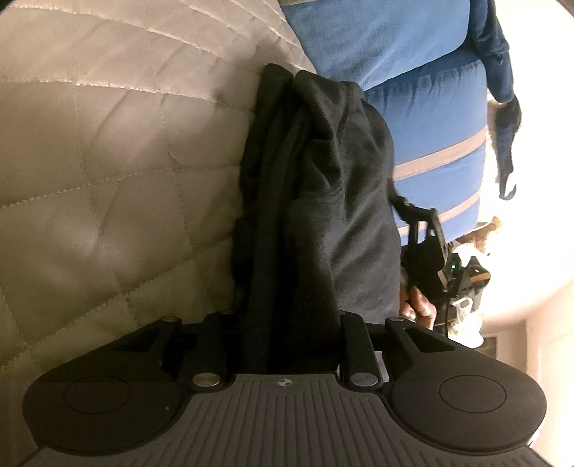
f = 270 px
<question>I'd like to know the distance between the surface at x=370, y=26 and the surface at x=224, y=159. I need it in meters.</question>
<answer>About 0.299 meters.</answer>
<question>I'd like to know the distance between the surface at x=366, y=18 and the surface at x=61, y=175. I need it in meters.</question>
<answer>About 0.370 meters.</answer>
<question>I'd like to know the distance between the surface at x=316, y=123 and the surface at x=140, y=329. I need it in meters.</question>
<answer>About 0.133 meters.</answer>
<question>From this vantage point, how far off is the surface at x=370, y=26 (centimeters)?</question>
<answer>About 25.4 centimeters.</answer>
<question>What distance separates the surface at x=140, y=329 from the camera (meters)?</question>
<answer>About 0.083 meters.</answer>
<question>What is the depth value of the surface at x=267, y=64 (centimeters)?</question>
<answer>About 20.2 centimeters.</answer>
